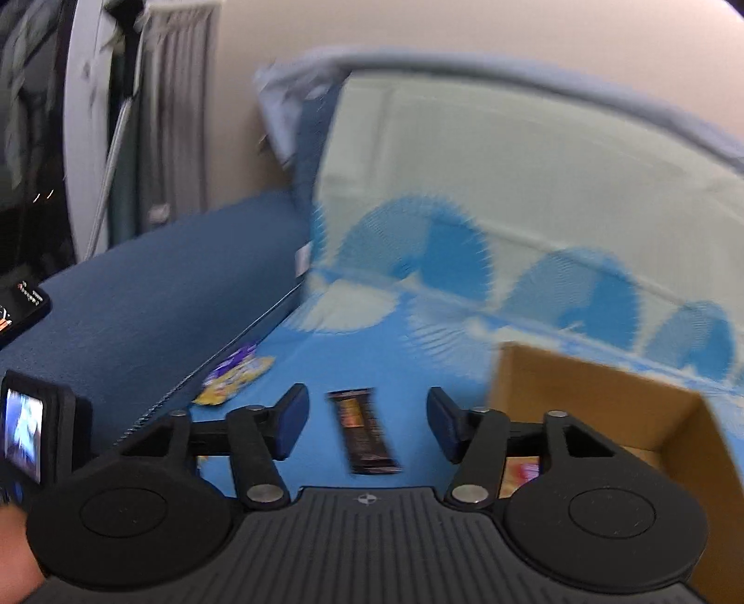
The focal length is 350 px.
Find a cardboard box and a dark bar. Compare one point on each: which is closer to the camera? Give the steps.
Cardboard box: pixel (605, 409), depth ≈ 29.3 cm
Dark bar: pixel (363, 430), depth ≈ 41.0 cm
Depths: 29.3 < 41.0
Closer to the camera: cardboard box
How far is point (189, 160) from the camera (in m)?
0.793
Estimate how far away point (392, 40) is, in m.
0.597
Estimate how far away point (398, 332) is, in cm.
59.6
